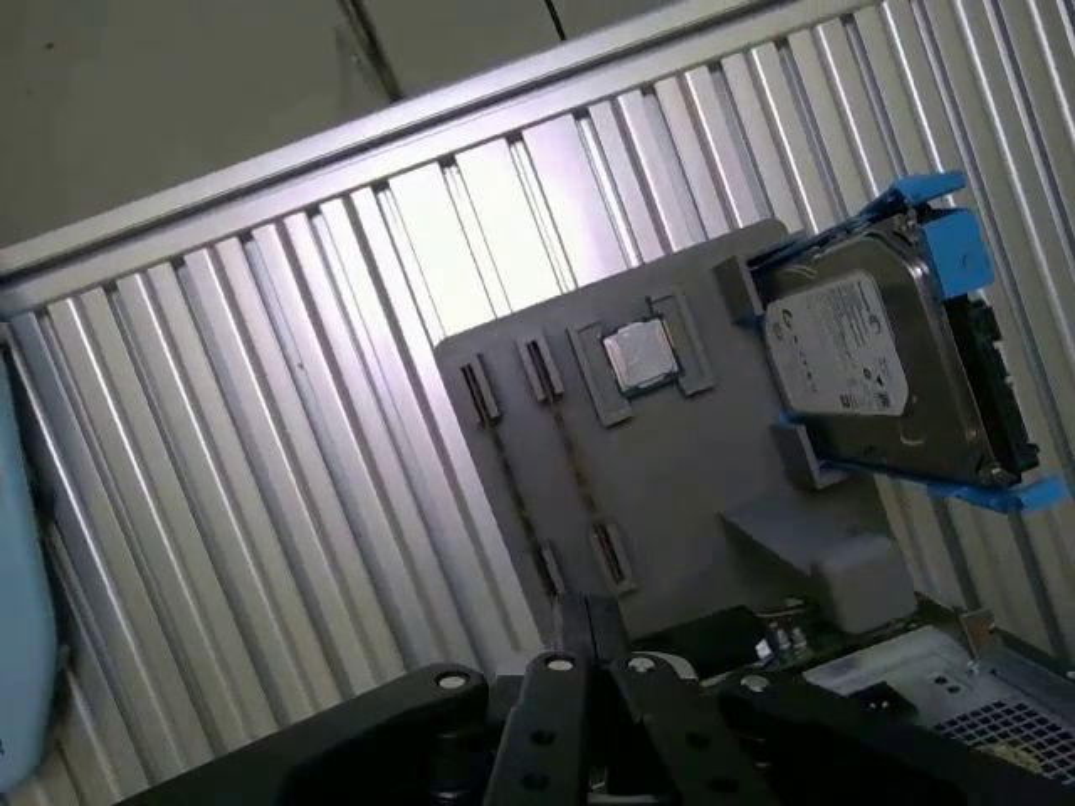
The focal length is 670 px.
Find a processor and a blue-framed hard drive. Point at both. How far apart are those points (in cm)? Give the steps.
Processor: pixel (637, 355), depth: about 35.1 cm
Blue-framed hard drive: pixel (859, 361), depth: about 27.3 cm
Gap across the image: about 8.1 cm
Depth gap = 35.1 - 27.3 = 7.8 cm
Straight-line distance = sqrt(gap across the image^2 + depth gap^2) = sqrt(8.1^2 + 7.8^2) = 11.2 cm
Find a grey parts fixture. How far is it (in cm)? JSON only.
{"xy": [706, 489], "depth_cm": 36.7}
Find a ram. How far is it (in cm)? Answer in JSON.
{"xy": [571, 457], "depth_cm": 36.3}
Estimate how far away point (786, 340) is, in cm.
32.9
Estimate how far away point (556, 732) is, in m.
0.089
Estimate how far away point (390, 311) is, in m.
0.366
